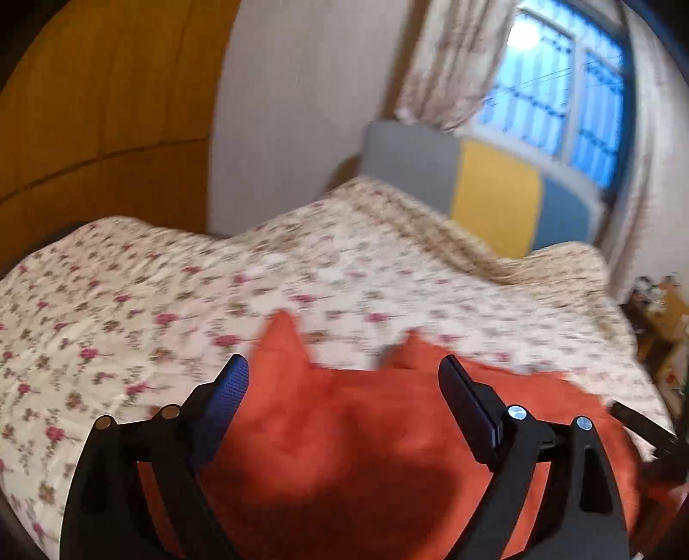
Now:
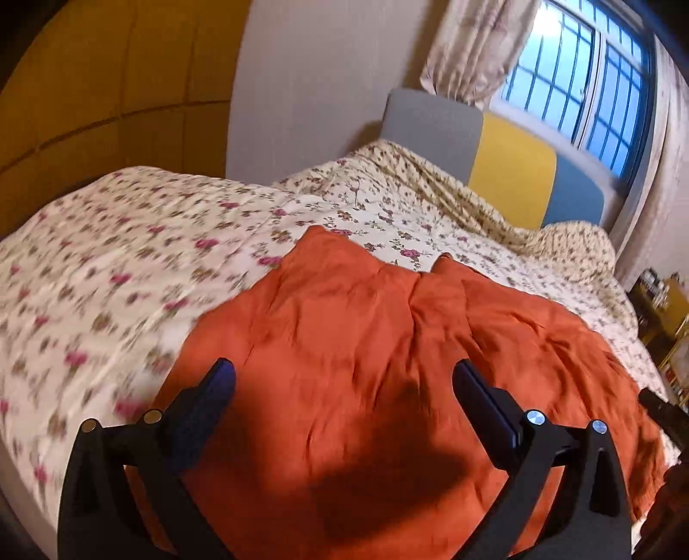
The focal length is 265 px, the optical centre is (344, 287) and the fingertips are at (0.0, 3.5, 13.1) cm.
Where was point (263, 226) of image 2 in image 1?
[223, 297]
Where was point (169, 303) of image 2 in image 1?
[132, 386]
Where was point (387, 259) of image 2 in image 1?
[350, 328]
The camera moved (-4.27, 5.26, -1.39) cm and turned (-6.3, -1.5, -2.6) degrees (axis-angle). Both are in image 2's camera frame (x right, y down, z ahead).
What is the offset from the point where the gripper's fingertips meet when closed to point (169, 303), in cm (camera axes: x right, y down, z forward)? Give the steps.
Match in image 1: (132, 386)
Lens distortion: too large to triangulate
Estimated depth ~ 21.5 cm
Right of the camera ~ -16.8 cm
Down from the camera ~ 1.5 cm
Offset = (right, down, depth) - fingertips = (-16.8, 1.5, 21.5) - (0.0, 3.5, 13.1) = (-16.8, -2.0, 8.4) cm
If I closed now, would that point be between the fingertips? no
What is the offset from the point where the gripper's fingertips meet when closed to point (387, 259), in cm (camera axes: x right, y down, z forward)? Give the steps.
Match in image 1: (350, 328)
Lens distortion: small
Without the rotation = (350, 328) rotated by (6.3, 1.5, 2.6) degrees = (356, 299)
Disparity in y = 299 - 259 = 40 px
Pixels from centre = 299 - 287 = 12 px
Depth = (focal length * move down - pixels from centre * move ahead) / disparity = (265 * 5.26 - 12 * (-1.39)) / 40 = (1393.9 - (-16.68)) / 40 = 1410.58 / 40 = 35.3 cm
Right of the camera = (x - centre x) * depth / focal length = (387 - 344) * 35.3 / 265 = 5.7 cm
Down from the camera = (y - centre y) * depth / focal length = (259 - 287) * 35.3 / 265 = -3.7 cm
Offset = (right, down, depth) - fingertips = (5.7, -3.7, 35.3) - (0.0, 3.5, 13.1) = (5.7, -7.2, 22.2) cm
If I closed now, would that point be between the fingertips? no
